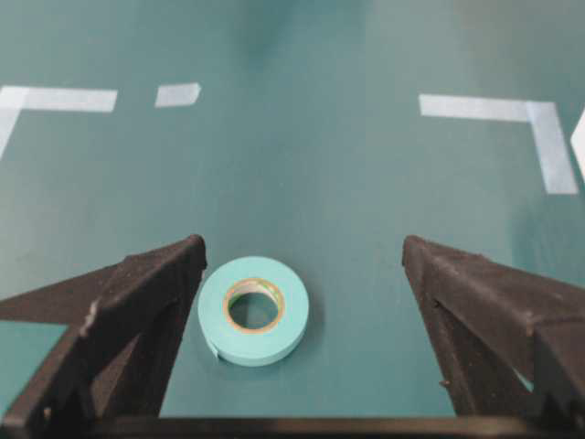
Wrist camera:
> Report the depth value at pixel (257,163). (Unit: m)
~0.351 m
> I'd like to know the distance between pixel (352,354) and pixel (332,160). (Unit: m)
~0.121 m
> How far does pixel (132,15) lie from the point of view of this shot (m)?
~0.419 m
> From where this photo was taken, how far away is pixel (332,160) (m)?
~0.354 m
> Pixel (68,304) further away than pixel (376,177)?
no
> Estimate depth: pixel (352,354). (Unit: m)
~0.289 m
